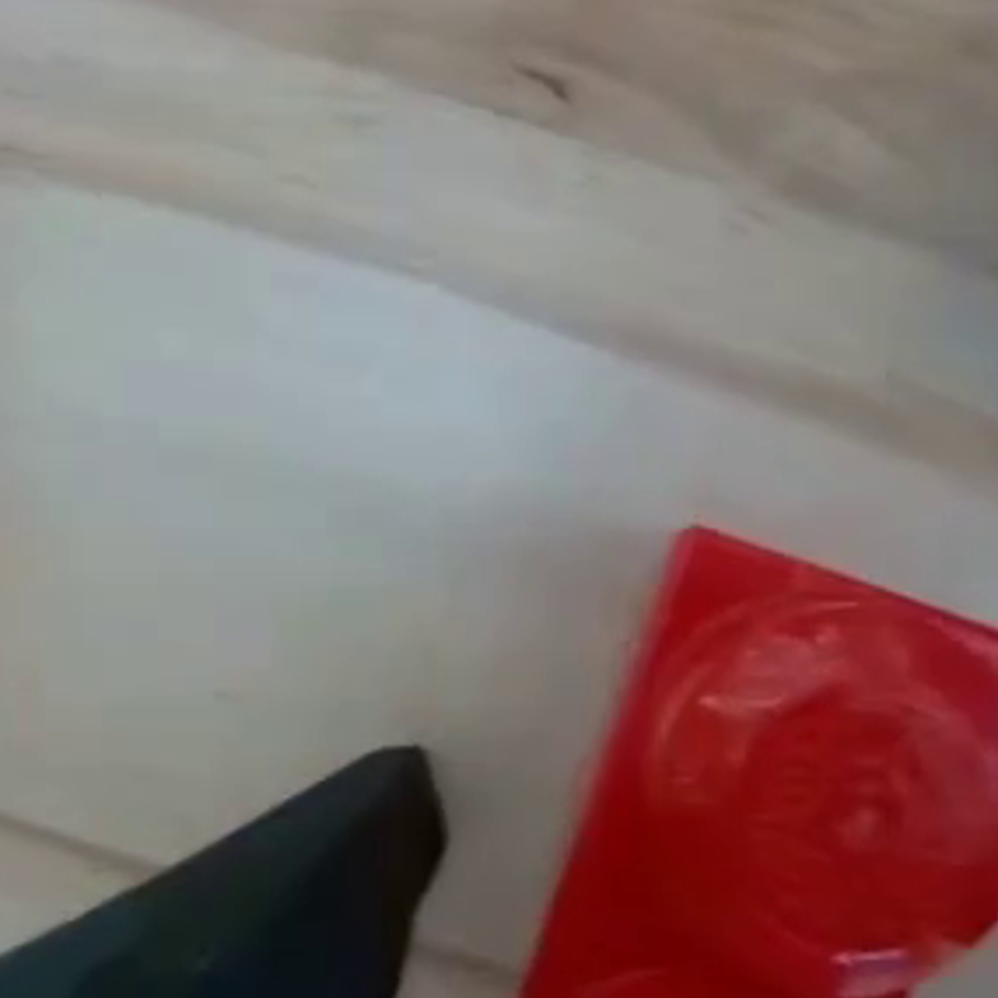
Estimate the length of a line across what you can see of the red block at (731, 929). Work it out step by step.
Actual size ≈ 2.7 cm
Endpoints: (563, 873), (911, 990)
Apparent size = sqrt((911 - 563)^2 + (990 - 873)^2) = 367 px
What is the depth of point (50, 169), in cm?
9.4
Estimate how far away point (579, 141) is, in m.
0.096
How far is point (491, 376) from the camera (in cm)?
9.7
